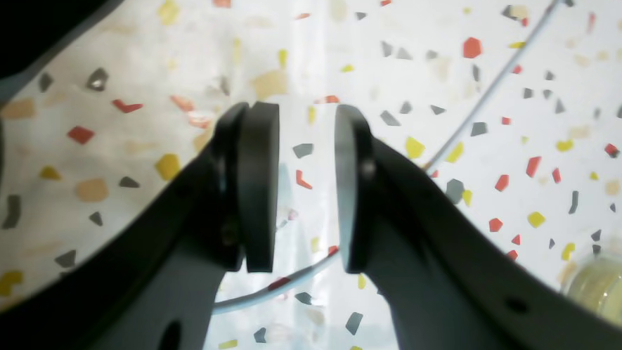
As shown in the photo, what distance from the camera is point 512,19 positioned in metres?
0.225

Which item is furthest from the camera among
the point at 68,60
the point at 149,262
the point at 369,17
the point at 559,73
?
the point at 559,73

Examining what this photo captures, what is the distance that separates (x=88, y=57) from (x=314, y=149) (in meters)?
0.112

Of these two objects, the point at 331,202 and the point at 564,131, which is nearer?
the point at 331,202

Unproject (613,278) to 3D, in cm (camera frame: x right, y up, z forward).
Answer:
(19.2, -6.6, 24.9)

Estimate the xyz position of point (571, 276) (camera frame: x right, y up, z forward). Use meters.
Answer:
(0.168, -0.065, 0.253)

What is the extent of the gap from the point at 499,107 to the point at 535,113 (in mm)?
26

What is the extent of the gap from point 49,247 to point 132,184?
0.144ft

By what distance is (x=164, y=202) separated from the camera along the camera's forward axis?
78 millimetres

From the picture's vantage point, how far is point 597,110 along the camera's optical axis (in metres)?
0.248

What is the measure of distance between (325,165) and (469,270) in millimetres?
141

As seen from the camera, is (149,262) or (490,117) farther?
(490,117)

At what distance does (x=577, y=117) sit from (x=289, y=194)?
190 mm

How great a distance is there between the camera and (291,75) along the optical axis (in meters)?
0.192

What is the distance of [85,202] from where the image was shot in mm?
170

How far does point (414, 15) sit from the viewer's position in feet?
0.680

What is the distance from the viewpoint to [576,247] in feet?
0.826

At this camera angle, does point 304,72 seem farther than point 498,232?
No

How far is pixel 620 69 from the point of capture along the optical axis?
0.251 meters

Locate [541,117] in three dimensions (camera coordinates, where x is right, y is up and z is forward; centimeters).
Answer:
(14.0, 3.5, 23.6)

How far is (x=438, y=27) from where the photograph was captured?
0.212 meters

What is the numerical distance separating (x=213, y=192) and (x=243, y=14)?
126mm

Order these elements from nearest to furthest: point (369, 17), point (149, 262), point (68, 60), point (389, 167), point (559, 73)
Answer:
1. point (149, 262)
2. point (389, 167)
3. point (68, 60)
4. point (369, 17)
5. point (559, 73)
